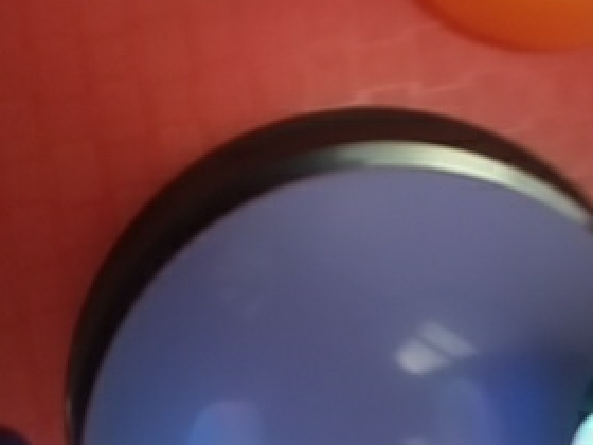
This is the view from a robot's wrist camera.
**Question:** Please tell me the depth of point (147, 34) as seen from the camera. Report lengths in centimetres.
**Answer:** 10.3 cm

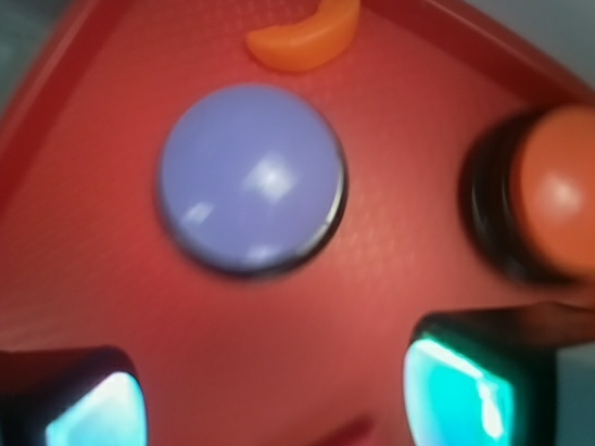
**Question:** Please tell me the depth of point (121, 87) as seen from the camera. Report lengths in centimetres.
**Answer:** 16.9 cm

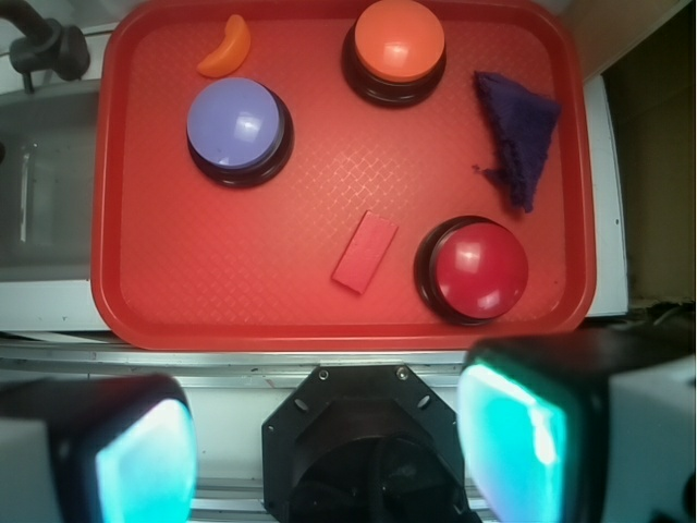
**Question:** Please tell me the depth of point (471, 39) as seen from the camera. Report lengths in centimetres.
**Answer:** 29.6 cm

